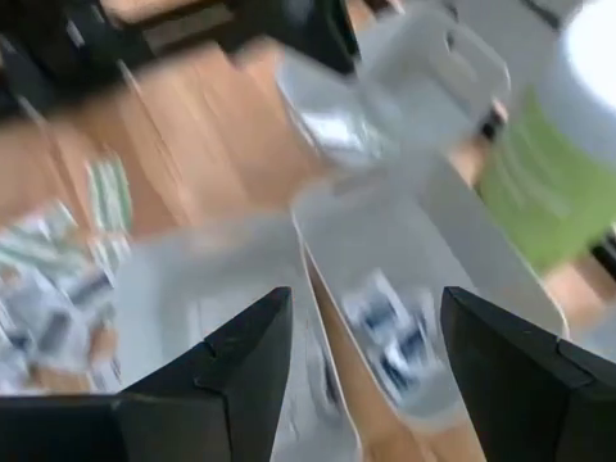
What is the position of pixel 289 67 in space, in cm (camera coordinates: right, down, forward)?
(-1.7, -15.7, 39.8)

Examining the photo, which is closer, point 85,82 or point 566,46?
point 566,46

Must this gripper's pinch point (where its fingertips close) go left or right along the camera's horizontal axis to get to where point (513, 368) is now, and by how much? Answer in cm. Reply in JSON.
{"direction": "right", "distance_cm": 1.8}

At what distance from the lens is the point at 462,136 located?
40.5 cm

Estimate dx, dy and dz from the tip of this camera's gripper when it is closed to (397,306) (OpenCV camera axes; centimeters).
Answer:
(5.9, 4.6, 24.2)

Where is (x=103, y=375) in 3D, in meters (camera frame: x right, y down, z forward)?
(-0.169, 0.120, 0.354)

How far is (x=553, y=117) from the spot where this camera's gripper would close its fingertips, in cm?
18.3

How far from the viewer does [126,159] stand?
0.45 metres

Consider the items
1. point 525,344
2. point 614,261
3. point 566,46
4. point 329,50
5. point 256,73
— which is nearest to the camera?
point 525,344

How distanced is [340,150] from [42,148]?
1.049 ft

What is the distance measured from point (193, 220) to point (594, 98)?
34.0 centimetres

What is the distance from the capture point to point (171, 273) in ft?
1.16

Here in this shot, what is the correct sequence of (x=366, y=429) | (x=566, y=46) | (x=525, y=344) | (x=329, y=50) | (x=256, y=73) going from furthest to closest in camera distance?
(x=256, y=73) > (x=366, y=429) > (x=329, y=50) > (x=566, y=46) > (x=525, y=344)

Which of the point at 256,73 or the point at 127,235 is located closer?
the point at 127,235

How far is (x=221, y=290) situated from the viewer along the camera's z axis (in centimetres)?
37.9

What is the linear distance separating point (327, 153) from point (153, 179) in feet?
0.64

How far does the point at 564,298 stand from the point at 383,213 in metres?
0.18

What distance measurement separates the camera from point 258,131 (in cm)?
46.0

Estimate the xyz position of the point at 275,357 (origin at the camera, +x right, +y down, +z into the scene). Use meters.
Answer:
(-0.007, 0.026, 0.086)

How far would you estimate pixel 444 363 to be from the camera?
0.34 metres

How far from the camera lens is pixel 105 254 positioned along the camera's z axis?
1.314 feet

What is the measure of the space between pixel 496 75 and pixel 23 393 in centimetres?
49.9

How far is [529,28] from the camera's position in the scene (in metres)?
1.70

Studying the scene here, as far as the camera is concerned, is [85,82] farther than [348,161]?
Yes

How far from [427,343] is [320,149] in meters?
0.19

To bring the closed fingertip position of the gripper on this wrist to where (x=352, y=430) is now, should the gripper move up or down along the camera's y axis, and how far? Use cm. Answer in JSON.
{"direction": "down", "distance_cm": 13.9}

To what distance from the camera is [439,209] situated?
377 mm
